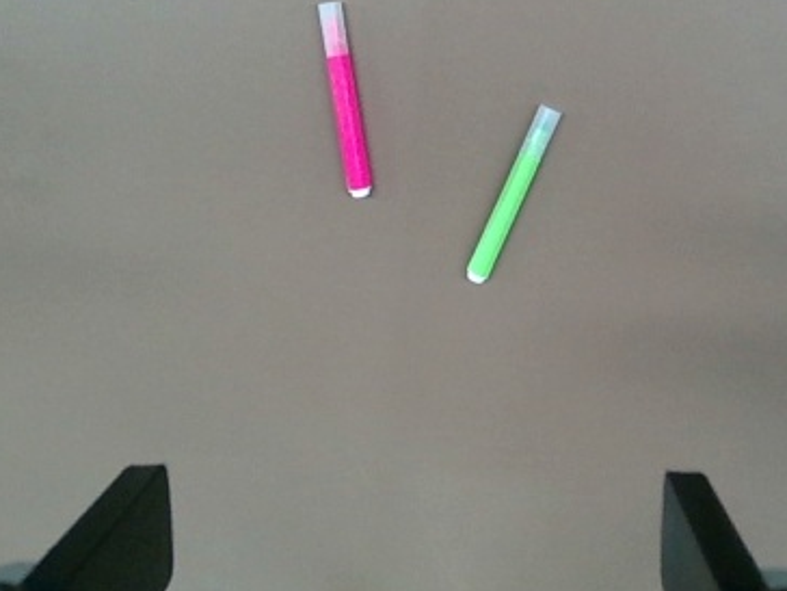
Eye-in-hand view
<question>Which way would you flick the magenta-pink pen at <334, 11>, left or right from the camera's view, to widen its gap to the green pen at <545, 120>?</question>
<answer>left</answer>
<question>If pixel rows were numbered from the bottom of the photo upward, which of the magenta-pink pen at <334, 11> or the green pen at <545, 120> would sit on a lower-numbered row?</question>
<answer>the green pen</answer>
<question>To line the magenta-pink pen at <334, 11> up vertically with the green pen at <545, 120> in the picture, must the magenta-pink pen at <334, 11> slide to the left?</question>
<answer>no</answer>
